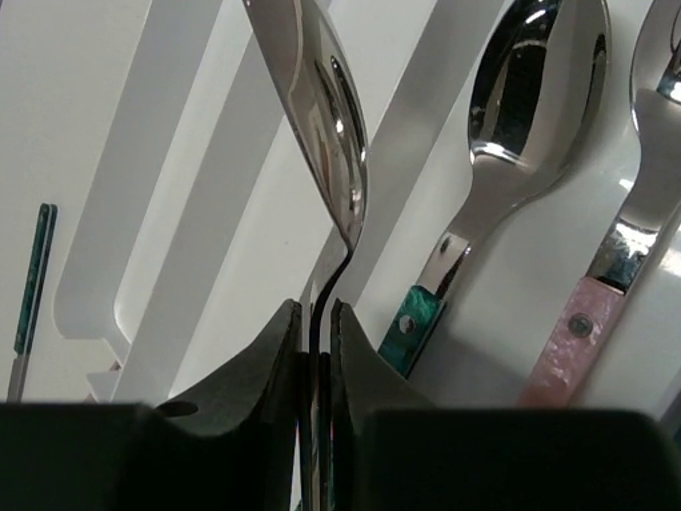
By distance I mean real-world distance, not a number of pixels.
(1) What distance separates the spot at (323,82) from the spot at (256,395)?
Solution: 0.061 m
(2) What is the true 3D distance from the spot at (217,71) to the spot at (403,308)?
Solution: 0.170 m
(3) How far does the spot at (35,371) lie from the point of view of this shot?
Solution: 0.385 m
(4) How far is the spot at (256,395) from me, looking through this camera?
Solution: 0.082 m
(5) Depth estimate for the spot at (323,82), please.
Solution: 0.103 m
